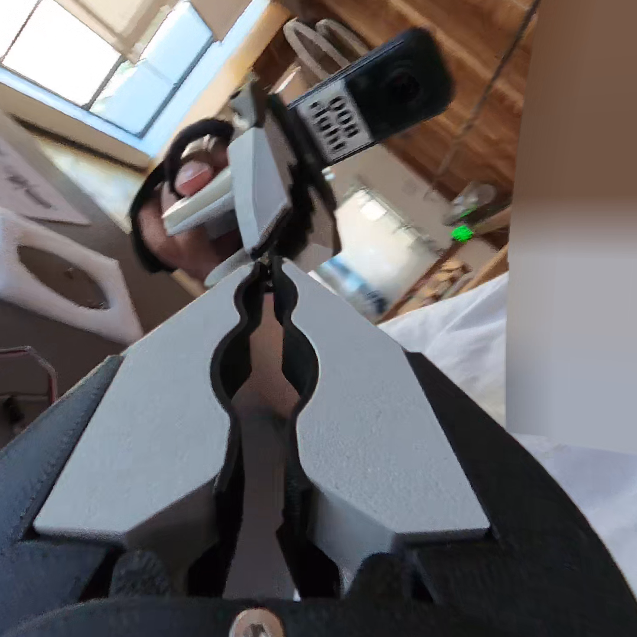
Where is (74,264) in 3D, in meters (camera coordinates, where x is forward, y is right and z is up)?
(0.415, -0.228, 0.051)

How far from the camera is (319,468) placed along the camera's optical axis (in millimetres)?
74

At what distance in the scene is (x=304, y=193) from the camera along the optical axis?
0.722ft

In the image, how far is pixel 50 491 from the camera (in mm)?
66

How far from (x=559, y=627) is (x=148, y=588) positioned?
0.048 metres

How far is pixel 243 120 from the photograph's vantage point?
20.0 cm

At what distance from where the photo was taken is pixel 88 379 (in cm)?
8.6

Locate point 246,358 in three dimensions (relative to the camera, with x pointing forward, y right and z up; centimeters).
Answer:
(10.7, -1.7, -0.9)

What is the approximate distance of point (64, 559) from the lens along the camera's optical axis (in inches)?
2.32

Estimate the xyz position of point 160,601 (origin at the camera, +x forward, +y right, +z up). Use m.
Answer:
(0.053, -0.018, -0.032)

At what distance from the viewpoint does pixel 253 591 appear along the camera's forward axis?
277mm

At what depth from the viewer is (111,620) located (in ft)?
0.165

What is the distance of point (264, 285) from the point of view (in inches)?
5.17
